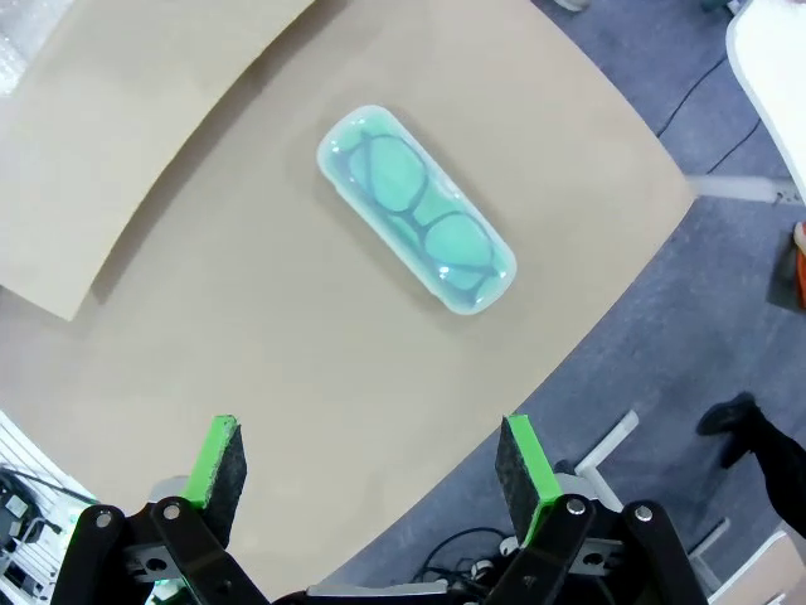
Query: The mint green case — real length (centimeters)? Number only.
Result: 16.1
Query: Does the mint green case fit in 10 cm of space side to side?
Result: Yep.
